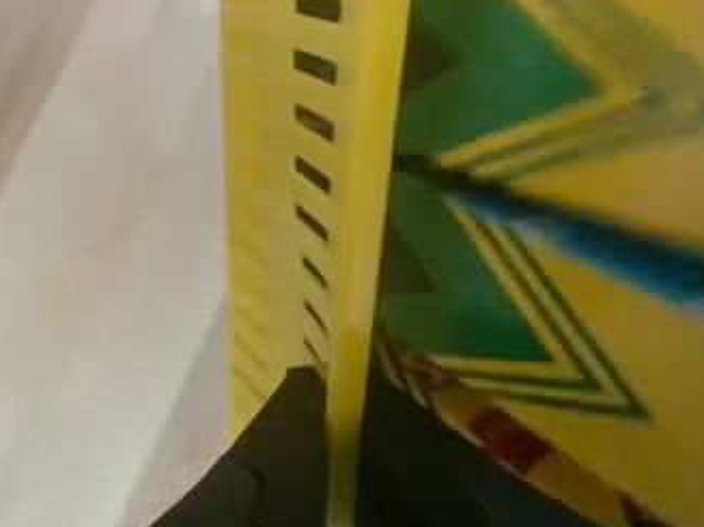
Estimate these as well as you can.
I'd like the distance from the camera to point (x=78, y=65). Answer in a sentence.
From the viewpoint of this photo, point (x=78, y=65) is 20.0 cm away.
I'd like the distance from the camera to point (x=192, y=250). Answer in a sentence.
From the viewpoint of this photo, point (x=192, y=250) is 23.8 cm away.
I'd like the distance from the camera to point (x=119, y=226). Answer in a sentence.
From the viewpoint of this photo, point (x=119, y=226) is 21.9 cm away.
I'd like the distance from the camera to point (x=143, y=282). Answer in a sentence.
From the viewpoint of this photo, point (x=143, y=282) is 22.8 cm away.
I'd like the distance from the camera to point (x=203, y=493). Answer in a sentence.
From the viewpoint of this photo, point (x=203, y=493) is 6.4 cm away.
